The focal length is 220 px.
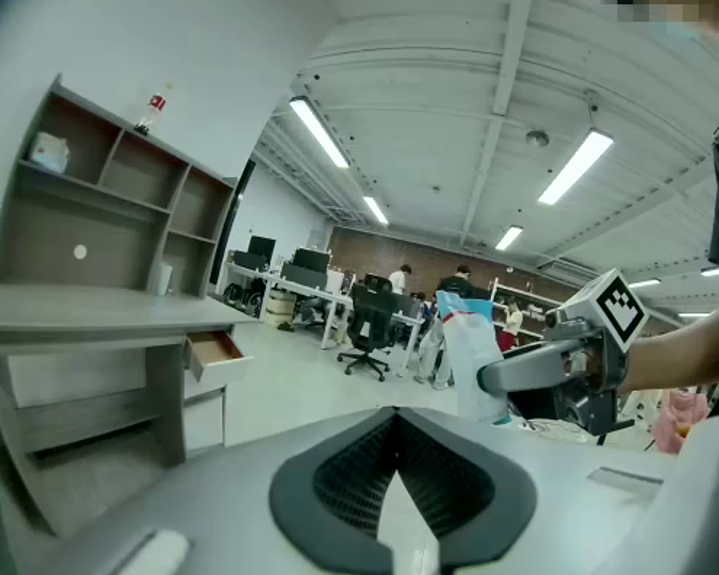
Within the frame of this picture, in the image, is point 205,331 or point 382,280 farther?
point 382,280

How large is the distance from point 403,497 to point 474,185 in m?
3.59

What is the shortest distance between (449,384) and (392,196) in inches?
138.85

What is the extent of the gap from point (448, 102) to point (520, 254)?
3978 millimetres

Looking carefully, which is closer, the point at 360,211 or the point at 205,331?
the point at 205,331

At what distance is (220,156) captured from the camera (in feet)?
3.12

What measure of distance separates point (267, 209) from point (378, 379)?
4.01 meters

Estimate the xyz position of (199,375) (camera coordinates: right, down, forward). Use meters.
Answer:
(-0.534, 0.277, 0.626)

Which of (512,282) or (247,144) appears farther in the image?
(512,282)

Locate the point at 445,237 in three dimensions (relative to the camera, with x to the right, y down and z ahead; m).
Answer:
(1.925, -1.170, 4.684)

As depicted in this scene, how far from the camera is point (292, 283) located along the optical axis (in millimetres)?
3169

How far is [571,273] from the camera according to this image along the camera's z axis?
3636 millimetres

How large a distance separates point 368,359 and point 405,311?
760 mm

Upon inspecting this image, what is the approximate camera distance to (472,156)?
2.25 metres

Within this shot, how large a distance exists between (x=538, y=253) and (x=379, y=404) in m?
4.48

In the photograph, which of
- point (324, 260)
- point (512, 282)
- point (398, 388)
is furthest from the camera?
point (512, 282)

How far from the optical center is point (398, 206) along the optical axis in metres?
4.53

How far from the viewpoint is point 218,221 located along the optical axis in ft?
3.28

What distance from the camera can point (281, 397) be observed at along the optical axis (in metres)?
1.57

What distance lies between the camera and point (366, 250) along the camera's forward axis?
527.3 centimetres

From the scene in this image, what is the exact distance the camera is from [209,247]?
3.270 feet

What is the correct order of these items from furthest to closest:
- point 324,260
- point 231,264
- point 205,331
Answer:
point 231,264 → point 324,260 → point 205,331

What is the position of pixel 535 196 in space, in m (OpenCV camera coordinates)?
(2.424, -1.344, 2.385)
